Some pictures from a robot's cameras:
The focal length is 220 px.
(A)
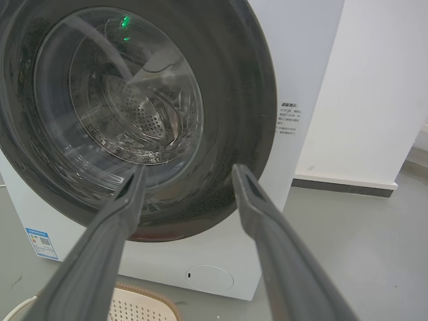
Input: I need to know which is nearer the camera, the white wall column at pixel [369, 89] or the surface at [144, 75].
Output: the surface at [144, 75]
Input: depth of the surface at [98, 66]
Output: 36.5 cm
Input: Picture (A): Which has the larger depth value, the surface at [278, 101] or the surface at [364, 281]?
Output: the surface at [364, 281]
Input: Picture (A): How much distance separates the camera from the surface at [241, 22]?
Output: 23.9 cm
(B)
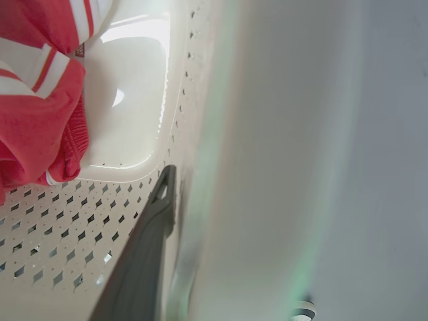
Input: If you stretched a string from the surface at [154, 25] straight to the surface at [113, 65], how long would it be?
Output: 4.8 cm
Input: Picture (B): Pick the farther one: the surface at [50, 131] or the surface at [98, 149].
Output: the surface at [98, 149]
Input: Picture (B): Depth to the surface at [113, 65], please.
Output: 18.0 cm
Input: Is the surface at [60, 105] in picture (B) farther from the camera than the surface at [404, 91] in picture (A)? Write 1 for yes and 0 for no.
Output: 0
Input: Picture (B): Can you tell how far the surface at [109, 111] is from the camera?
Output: 19.8 cm
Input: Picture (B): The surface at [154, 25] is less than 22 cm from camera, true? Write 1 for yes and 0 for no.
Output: 1
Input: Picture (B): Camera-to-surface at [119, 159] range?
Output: 22.3 cm
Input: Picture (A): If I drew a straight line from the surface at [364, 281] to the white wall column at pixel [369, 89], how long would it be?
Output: 63.8 cm
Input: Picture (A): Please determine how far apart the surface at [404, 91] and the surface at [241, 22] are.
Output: 88.3 cm
